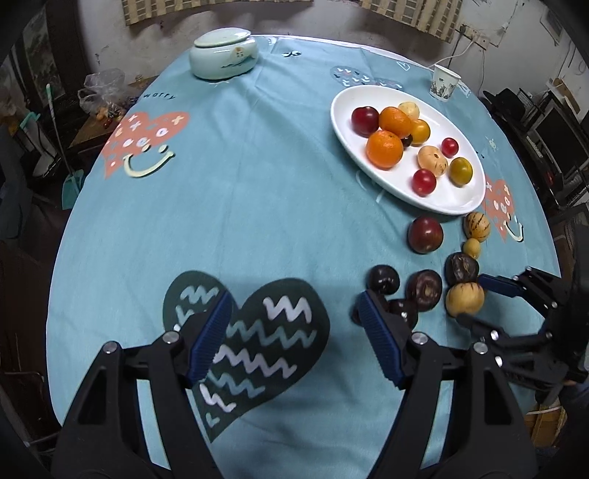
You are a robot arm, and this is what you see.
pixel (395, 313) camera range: 0.174 meters
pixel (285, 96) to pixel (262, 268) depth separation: 0.114 meters
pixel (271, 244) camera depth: 0.209 meters
